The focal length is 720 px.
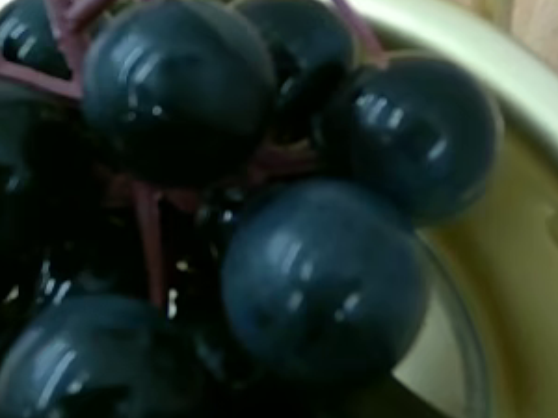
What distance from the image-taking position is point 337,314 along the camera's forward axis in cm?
7.9

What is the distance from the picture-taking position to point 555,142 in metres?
0.108

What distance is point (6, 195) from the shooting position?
83 mm

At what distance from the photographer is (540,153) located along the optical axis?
0.361 feet

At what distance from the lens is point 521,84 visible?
0.356 feet

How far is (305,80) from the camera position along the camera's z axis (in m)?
0.092

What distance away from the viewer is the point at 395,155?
8.6cm
